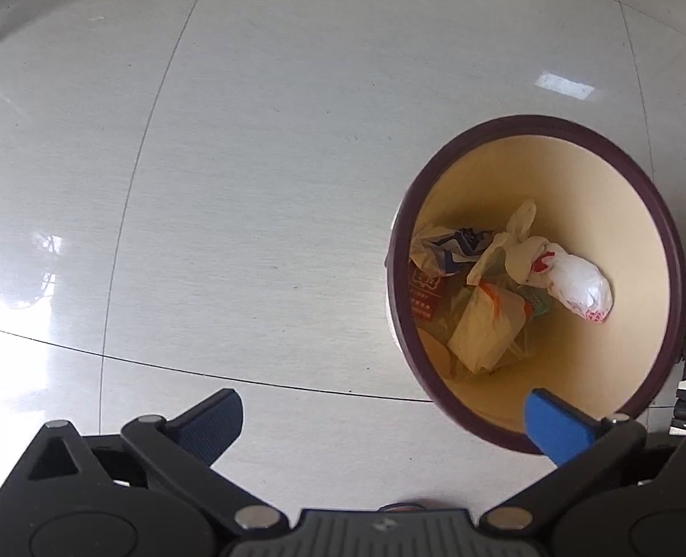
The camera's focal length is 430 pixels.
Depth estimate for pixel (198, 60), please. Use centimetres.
56.5 centimetres

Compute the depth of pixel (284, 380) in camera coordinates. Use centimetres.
50.6 centimetres

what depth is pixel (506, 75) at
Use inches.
22.2 inches

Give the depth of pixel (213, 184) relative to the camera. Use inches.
21.2 inches

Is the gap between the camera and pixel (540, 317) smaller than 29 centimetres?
No

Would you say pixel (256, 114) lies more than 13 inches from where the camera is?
Yes

